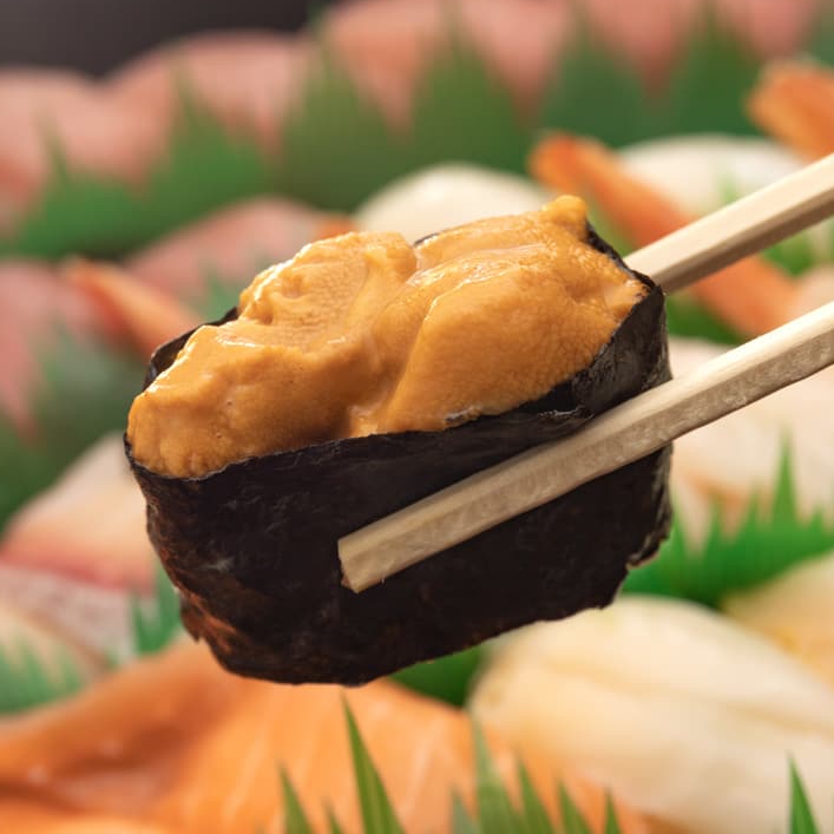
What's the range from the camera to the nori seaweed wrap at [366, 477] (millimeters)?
205
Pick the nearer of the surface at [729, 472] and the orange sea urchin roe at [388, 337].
orange sea urchin roe at [388, 337]
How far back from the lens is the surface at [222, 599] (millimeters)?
212
